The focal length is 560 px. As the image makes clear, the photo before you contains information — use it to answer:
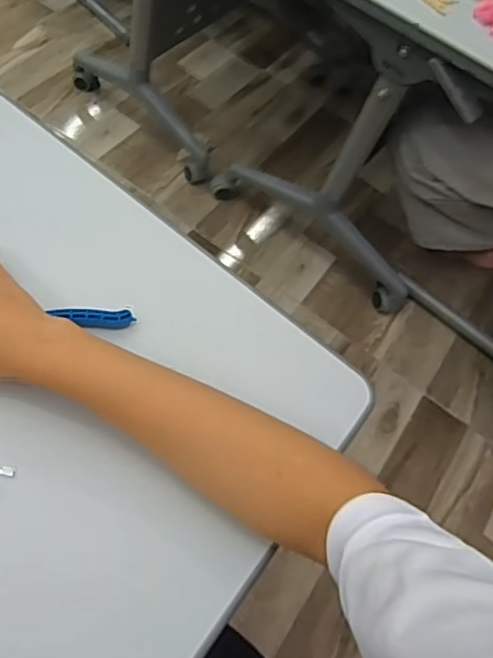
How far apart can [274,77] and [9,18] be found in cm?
81.3

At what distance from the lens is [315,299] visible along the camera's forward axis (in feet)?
4.215

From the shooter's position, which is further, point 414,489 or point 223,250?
point 223,250

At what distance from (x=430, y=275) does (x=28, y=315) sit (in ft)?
3.879

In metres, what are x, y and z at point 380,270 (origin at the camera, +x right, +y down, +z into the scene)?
(0.274, -0.129, 1.225)

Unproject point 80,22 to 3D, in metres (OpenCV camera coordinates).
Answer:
(-0.513, -0.954, 1.589)

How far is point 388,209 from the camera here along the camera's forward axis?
145.4 centimetres

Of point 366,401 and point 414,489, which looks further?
point 414,489

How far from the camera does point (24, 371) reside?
38.4 centimetres

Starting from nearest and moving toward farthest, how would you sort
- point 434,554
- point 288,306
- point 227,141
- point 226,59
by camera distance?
point 434,554, point 288,306, point 227,141, point 226,59

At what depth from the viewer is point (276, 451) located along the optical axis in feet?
1.262

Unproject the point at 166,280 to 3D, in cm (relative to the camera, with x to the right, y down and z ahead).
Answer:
(-7.0, -4.3, 48.3)

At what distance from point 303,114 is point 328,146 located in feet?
0.493

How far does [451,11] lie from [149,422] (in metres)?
0.750

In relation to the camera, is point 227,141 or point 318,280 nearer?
point 318,280

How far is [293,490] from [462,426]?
0.949m

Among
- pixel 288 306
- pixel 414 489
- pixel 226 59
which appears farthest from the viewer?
pixel 226 59

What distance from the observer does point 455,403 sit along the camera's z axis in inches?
49.68

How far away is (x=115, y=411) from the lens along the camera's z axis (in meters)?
0.389

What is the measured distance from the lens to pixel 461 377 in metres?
1.277

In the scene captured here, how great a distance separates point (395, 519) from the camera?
1.183 feet

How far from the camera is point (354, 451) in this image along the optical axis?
1.166 meters

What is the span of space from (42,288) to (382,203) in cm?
115.8
